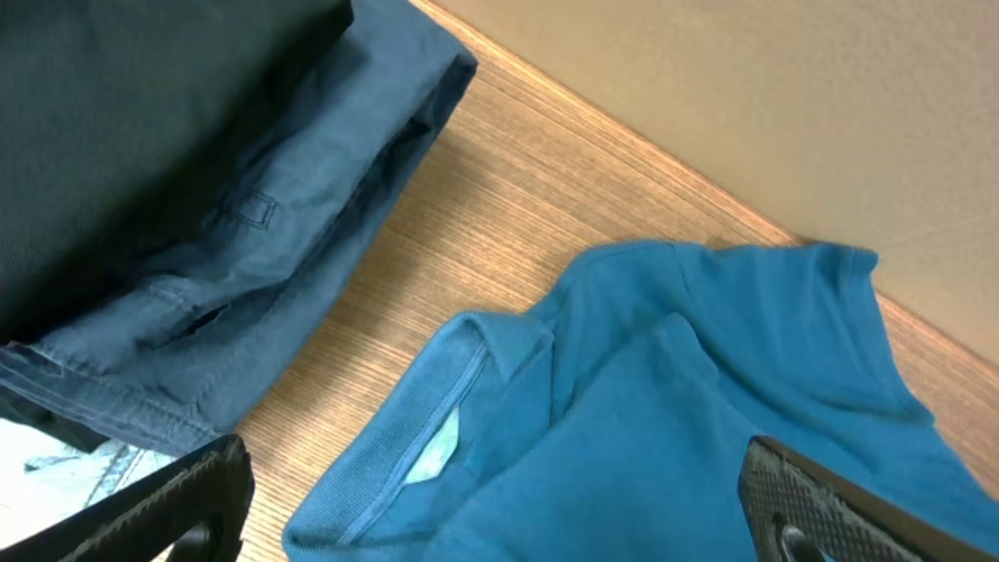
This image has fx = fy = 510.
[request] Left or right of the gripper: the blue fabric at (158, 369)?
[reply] left
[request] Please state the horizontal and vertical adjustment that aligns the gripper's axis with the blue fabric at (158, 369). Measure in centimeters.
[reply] left by 13.8, then down by 4.9
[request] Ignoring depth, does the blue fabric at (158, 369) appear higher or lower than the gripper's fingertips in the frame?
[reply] higher
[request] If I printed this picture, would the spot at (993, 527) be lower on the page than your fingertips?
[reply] yes
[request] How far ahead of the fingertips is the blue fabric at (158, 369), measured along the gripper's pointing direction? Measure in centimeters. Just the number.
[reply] 9.7
